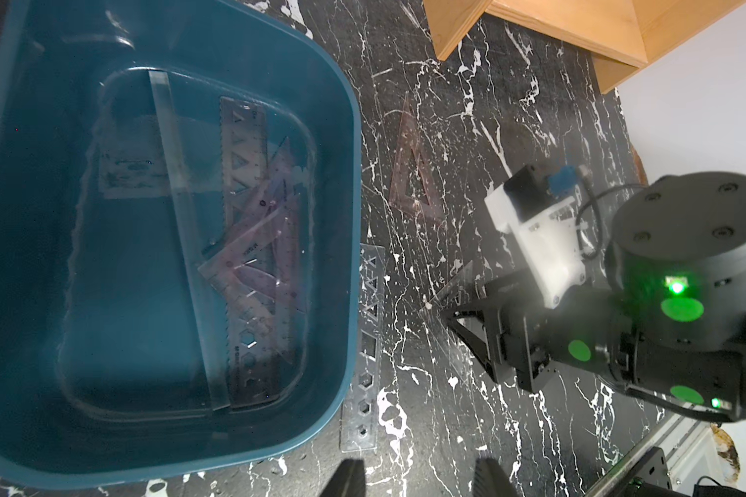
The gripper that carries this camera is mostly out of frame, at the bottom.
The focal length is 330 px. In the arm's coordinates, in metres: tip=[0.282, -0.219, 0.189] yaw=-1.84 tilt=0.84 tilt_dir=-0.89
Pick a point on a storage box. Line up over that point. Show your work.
Storage box: at (288, 431)
Going straight down, the gripper lands at: (308, 414)
Gap right in the image ≈ -0.010 m
Gap up in the image ≈ -0.008 m
Image right, in the arm's axes = (cos(yaw), sin(yaw)) = (cos(-1.84), sin(-1.84)) = (-0.266, -0.964)
Image up, in the arm's axes = (-sin(yaw), cos(yaw)) = (0.964, -0.266)
Move = gap right × image right + gap up × image up = -0.010 × (-0.266, -0.964) + (-0.008) × (0.964, -0.266) = (-0.005, 0.012) m
Goal = tip + move = (0.282, -0.219) + (-0.005, 0.012) = (0.277, -0.207) m
Length of the move = √((-0.005)² + 0.012²) = 0.013 m
Lined up to begin with (within 0.02 m)? 0.013 < 0.02, so yes
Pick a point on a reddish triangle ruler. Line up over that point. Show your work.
Reddish triangle ruler: at (411, 168)
Going straight down, the gripper lands at: (308, 414)
Gap right in the image ≈ 0.102 m
Gap up in the image ≈ 0.203 m
Image right, in the arm's axes = (cos(yaw), sin(yaw)) = (cos(-1.84), sin(-1.84)) = (-0.266, -0.964)
Image up, in the arm's axes = (-sin(yaw), cos(yaw)) = (0.964, -0.266)
Move = gap right × image right + gap up × image up = 0.102 × (-0.266, -0.964) + 0.203 × (0.964, -0.266) = (0.169, -0.152) m
Goal = tip + move = (0.282, -0.219) + (0.169, -0.152) = (0.451, -0.371) m
Length of the move = √(0.169² + (-0.152)²) = 0.227 m
Lined up to begin with (within 0.02 m)? 0.227 ≥ 0.02, so no
